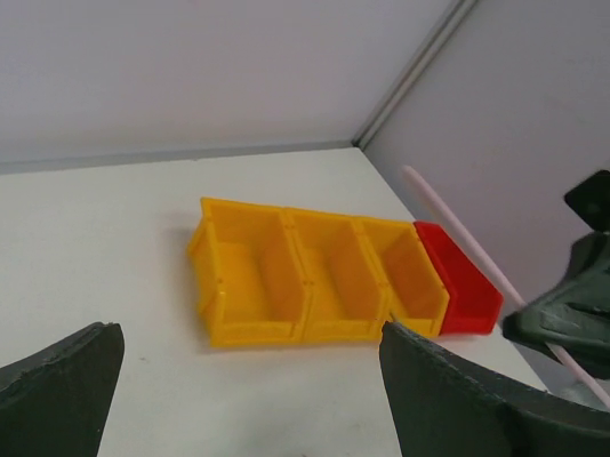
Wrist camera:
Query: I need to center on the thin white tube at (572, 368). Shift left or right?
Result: Right.
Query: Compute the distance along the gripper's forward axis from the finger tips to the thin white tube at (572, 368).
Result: 49 millimeters.
